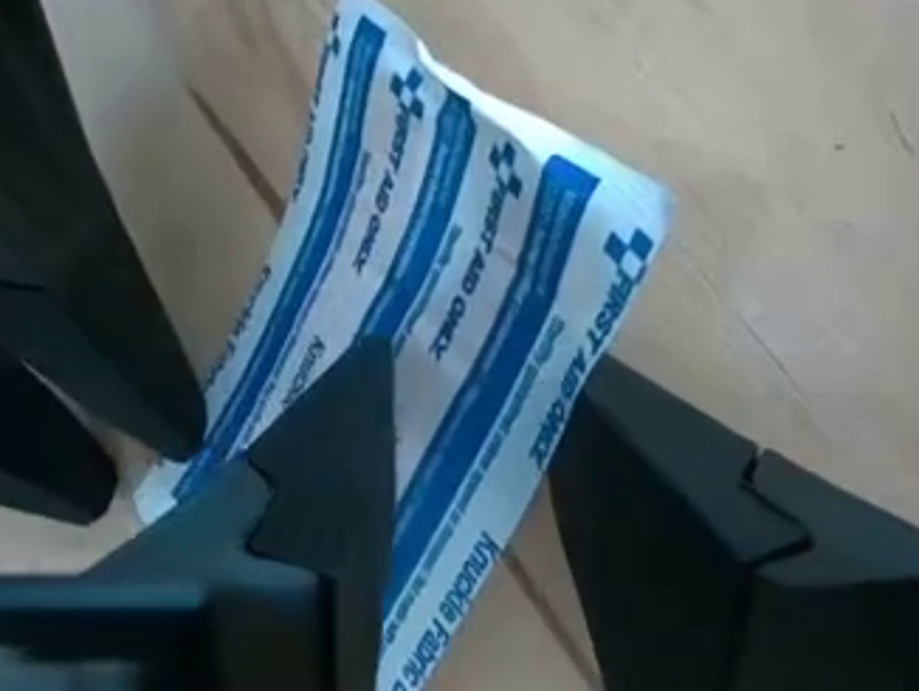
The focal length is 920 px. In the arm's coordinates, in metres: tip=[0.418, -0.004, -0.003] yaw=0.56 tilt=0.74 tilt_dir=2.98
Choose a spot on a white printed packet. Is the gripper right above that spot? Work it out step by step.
White printed packet: at (472, 229)
Going straight down, the gripper lands at: (492, 387)
Error right in the image ≈ 0.002 m
Error up in the image ≈ 0.018 m
Image right, in the arm's axes = (cos(yaw), sin(yaw)) = (cos(0.56), sin(0.56)) = (0.847, 0.531)
Image up, in the arm's axes = (-sin(yaw), cos(yaw)) = (-0.531, 0.847)
Move = error right * image right + error up * image up = 0.002 * (0.847, 0.531) + 0.018 * (-0.531, 0.847) = (-0.008, 0.016) m
New position = tip + move = (0.418, -0.004) + (-0.008, 0.016) = (0.410, 0.012) m
Distance to move = sqrt((-0.008)^2 + 0.016^2) = 0.018 m
Lined up (within 0.02 m)? 0.018 < 0.02, so yes
